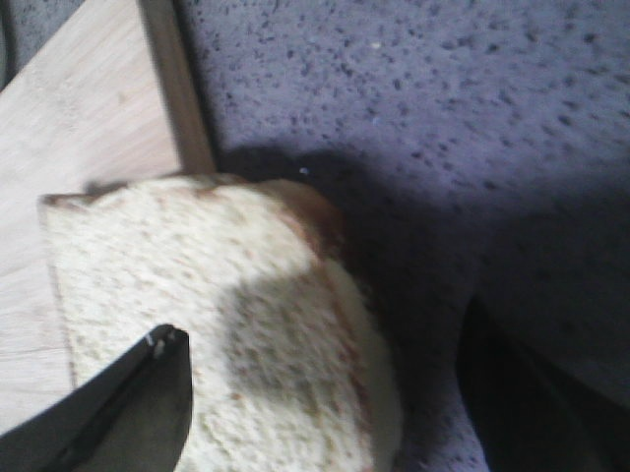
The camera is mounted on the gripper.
Looking at the image, is the thick tan brown-crusted bread slice situated on the gripper's left or right?
Left for the thick tan brown-crusted bread slice.
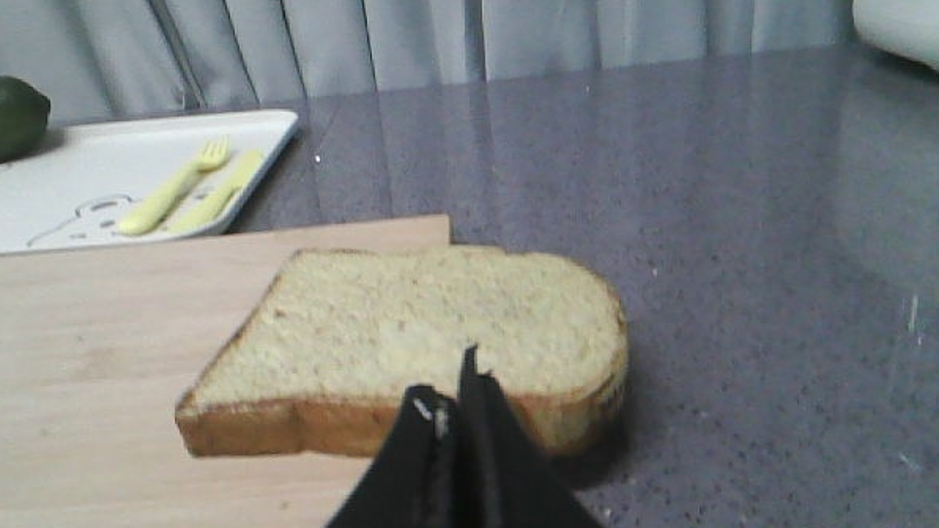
Looking at the image, is the thick tan brown-crusted bread slice situated on the gripper's left or right?
Left for the thick tan brown-crusted bread slice.
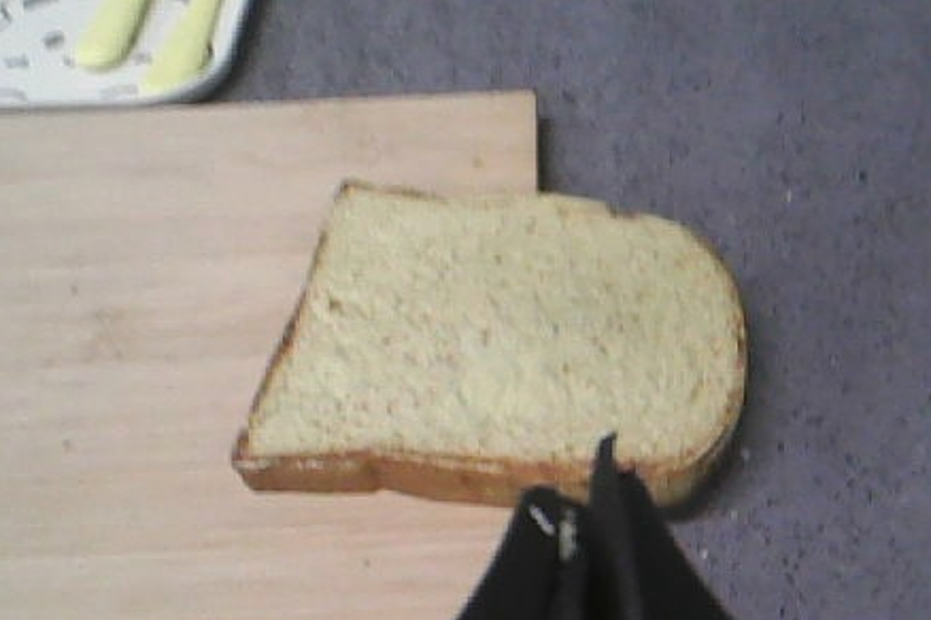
Looking at the image, is the thick tan brown-crusted bread slice situated on the gripper's left or right?
Left for the thick tan brown-crusted bread slice.
